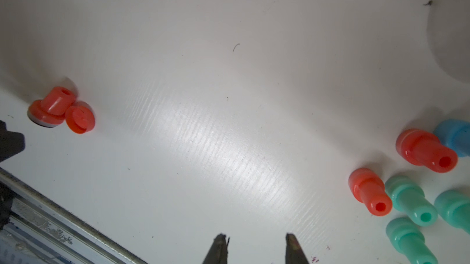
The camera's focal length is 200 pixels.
Width-wise, the red cap near (419, 146) comes in at 26 mm.
From where the picture was taken, the red cap near (419, 146) is about 150 mm away.
